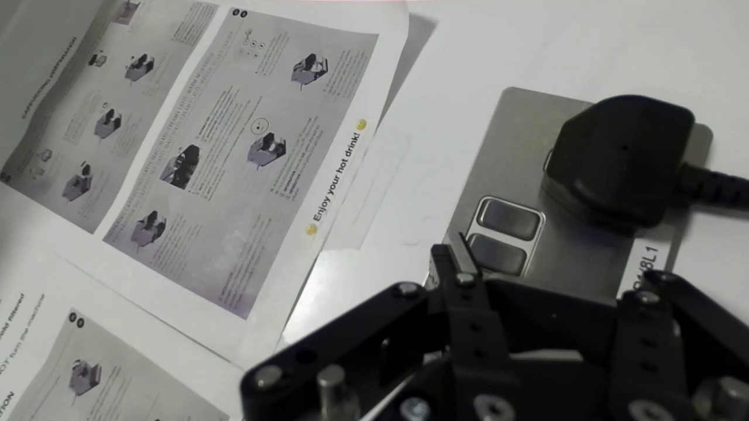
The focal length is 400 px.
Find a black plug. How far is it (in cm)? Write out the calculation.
Pixel: (620, 176)
Edge pixels: (626, 95), (654, 226)
Span in pixels = sqrt((654 - 626)^2 + (226 - 95)^2) = 134 px
Real span: about 5.2 cm
Distance from the camera = focal length * real span / span in pixels = 400 * 5.2 / 134 = 15.5 cm
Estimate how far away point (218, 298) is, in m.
0.213
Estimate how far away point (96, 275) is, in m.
0.241
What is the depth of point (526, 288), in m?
0.123
